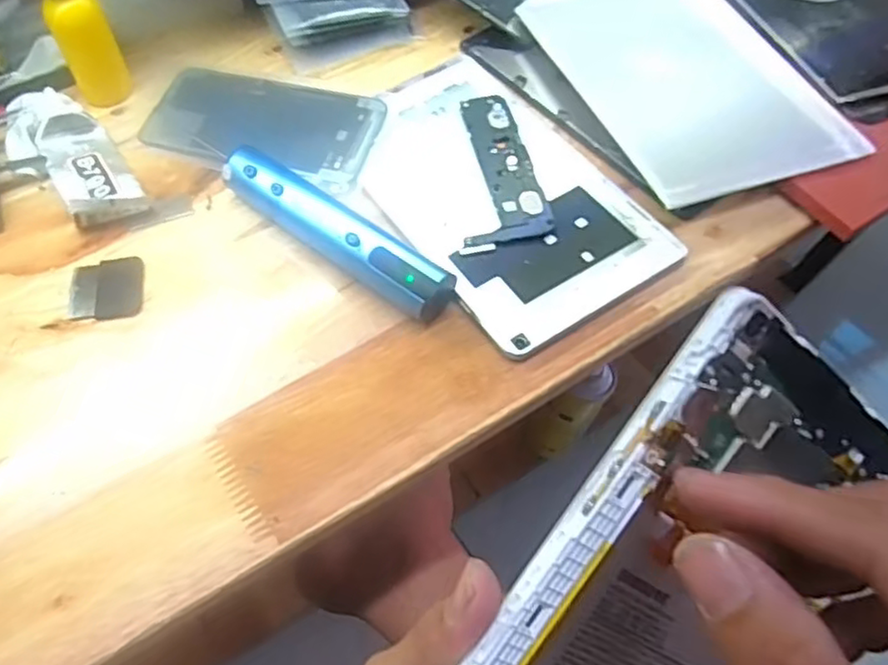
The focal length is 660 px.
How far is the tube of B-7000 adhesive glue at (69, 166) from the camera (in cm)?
41.2
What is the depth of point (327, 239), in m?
0.350
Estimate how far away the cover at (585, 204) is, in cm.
39.2
